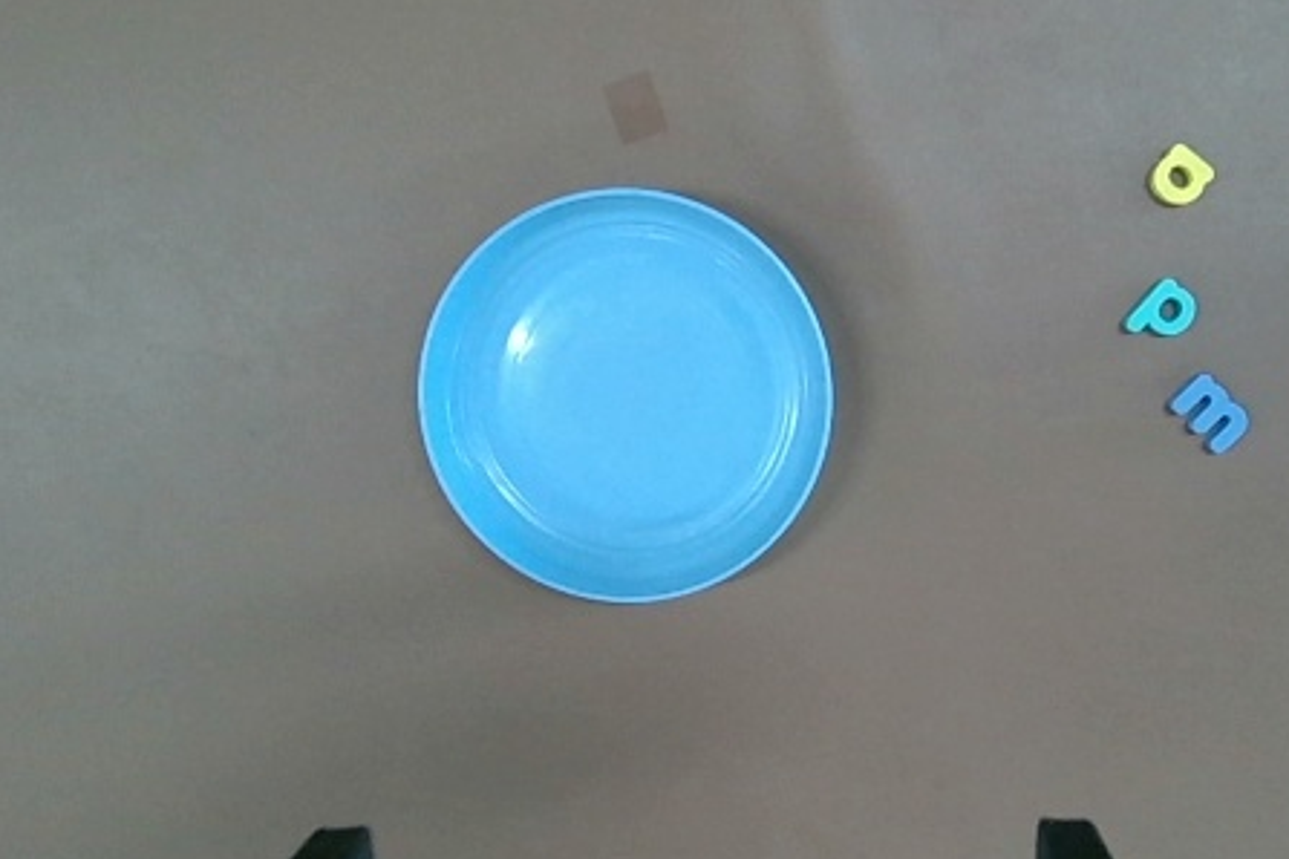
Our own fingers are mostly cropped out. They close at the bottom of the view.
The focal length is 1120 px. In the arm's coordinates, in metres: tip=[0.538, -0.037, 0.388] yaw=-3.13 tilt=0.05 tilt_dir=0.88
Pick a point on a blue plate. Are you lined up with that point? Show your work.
Blue plate: at (627, 393)
Going straight down, the gripper lands at: (787, 449)
Offset right in the picture ≈ -0.079 m
Offset up in the picture ≈ 0.028 m
Picture right, in the arm's axes = (cos(yaw), sin(yaw)) = (cos(-3.13), sin(-3.13)) = (-1.000, -0.012)
Picture up, in the arm's axes = (-sin(yaw), cos(yaw)) = (0.012, -1.000)
Move = offset right × picture right + offset up × picture up = -0.079 × (-1.000, -0.012) + 0.028 × (0.012, -1.000) = (0.079, -0.027) m
Target = tip + move = (0.538, -0.037) + (0.079, -0.027) = (0.617, -0.064) m
Length of the move = √(0.079² + (-0.027)²) = 0.083 m
Lined up (within 0.02 m)? 0.083 ≥ 0.02, so no
